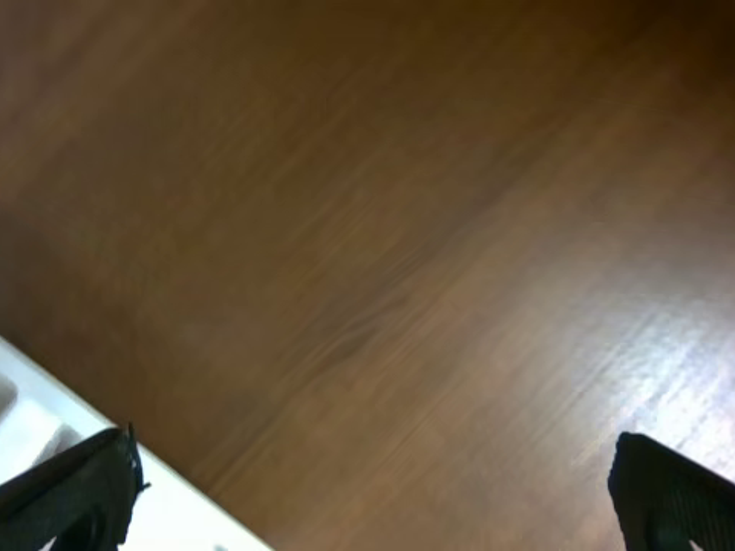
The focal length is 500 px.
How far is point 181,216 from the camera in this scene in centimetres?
38.2

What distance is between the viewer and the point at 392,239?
0.39m

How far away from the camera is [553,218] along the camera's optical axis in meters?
0.39

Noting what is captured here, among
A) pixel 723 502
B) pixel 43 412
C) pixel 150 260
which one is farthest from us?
pixel 150 260

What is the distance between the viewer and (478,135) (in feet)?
1.29

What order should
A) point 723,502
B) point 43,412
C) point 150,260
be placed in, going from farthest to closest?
point 150,260, point 43,412, point 723,502

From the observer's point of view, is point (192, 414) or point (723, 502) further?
point (192, 414)

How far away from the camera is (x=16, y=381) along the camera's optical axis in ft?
1.06

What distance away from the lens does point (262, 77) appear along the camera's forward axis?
1.282ft

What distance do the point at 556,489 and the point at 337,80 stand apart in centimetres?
36.2

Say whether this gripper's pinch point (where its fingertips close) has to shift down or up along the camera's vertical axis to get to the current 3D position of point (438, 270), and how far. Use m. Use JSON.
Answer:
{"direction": "up", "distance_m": 0.039}

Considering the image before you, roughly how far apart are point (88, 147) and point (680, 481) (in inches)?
16.76

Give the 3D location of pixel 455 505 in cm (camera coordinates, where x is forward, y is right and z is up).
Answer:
(37.6, 6.7, -17.5)

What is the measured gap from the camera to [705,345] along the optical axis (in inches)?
15.43

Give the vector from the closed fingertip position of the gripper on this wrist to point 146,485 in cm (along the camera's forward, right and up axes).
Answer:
(22.7, -14.4, -10.2)

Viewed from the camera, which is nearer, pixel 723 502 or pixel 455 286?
pixel 723 502

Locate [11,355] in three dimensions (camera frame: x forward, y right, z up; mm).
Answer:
(323, -232, -52)

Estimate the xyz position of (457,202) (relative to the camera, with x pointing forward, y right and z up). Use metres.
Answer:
(0.391, 0.071, 0.057)

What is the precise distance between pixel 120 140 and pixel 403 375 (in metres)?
0.28

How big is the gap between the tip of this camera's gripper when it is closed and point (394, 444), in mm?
298

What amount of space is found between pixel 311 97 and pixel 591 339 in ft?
0.96

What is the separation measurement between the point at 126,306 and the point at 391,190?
0.22 m

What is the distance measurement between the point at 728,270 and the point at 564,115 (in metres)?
0.18

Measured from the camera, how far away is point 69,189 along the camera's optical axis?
1.246ft

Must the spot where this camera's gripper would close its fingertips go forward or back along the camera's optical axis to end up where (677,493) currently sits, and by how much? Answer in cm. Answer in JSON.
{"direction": "back", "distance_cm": 2.1}

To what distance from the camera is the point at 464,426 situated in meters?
0.38

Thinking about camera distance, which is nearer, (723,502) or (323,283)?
(723,502)
